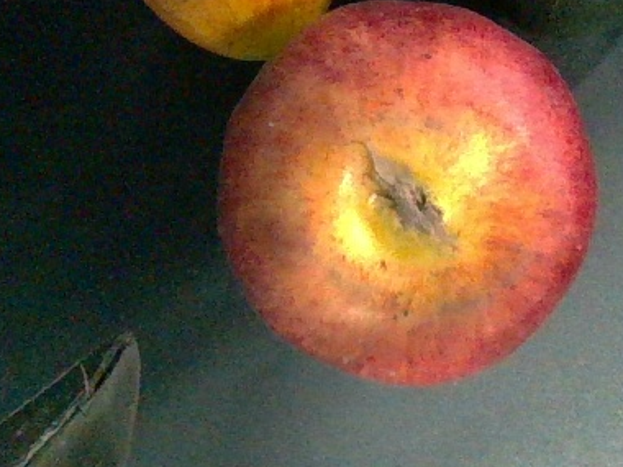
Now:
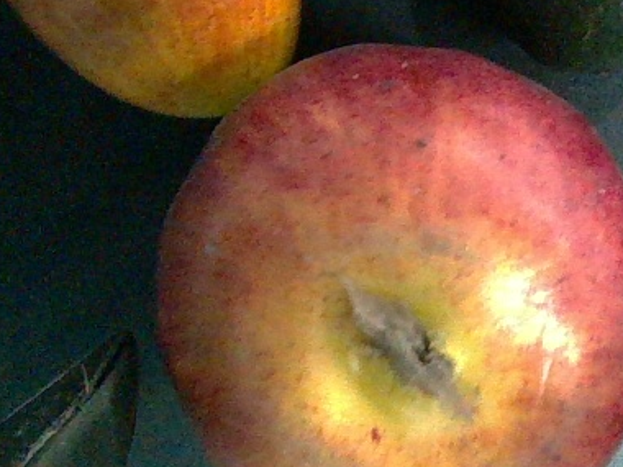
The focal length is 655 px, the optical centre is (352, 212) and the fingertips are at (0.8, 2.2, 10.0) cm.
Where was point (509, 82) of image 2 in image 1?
[492, 28]
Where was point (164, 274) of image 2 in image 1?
[232, 148]
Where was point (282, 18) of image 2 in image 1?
out of view
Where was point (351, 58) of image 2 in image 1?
[378, 5]
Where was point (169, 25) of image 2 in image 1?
out of view
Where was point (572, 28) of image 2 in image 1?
out of view
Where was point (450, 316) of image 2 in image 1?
[442, 177]
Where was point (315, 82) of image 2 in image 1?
[352, 16]
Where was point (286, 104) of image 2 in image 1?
[330, 29]
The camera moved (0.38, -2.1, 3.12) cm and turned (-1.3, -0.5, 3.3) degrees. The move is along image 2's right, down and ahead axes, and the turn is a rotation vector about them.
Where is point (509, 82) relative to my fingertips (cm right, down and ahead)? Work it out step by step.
Same point in image 1: (492, 28)
Lens distortion: small
Without the rotation = (492, 28) rotated by (1.3, 0.5, -3.3) degrees = (488, 3)
Shift in y = 3 - 82 = -79 px
Pixels from centre = 3 - 212 = -209 px
Depth = (focal length · move down - pixels from centre · move ahead) / shift = (655 · (-2.1) - (-209) · 3.12) / (-79) = (-1375.5 - (-652.08)) / (-79) = -723.42 / (-79) = 9.2 cm
Right of the camera = (x - centre x) · depth / focal length = (509 - 352) · 9.2 / 655 = 2.2 cm
Down from the camera = (y - centre y) · depth / focal length = (82 - 212) · 9.2 / 655 = -1.8 cm
Offset = (right, down, depth) - fingertips = (2.2, -1.8, 9.2) - (0.8, 2.2, 10.0) = (1.4, -4.0, -0.8) cm
If I closed now, would that point be between the fingertips? no
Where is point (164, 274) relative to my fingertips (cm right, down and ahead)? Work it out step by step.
Same point in image 1: (232, 148)
Lens distortion: small
Without the rotation = (232, 148) rotated by (1.3, 0.5, -3.3) degrees = (234, 140)
Shift in y = 140 - 274 = -134 px
Pixels from centre = 140 - 212 = -72 px
Depth = (focal length · move down - pixels from centre · move ahead) / shift = (655 · (-2.1) - (-72) · 3.12) / (-134) = (-1375.5 - (-224.64)) / (-134) = -1150.86 / (-134) = 8.6 cm
Right of the camera = (x - centre x) · depth / focal length = (164 - 352) · 8.6 / 655 = -2.5 cm
Down from the camera = (y - centre y) · depth / focal length = (274 - 212) · 8.6 / 655 = 0.8 cm
Offset = (right, down, depth) - fingertips = (-2.5, 0.8, 8.6) - (0.8, 2.2, 10.0) = (-3.3, -1.4, -1.4) cm
If I closed now, would that point be between the fingertips? no
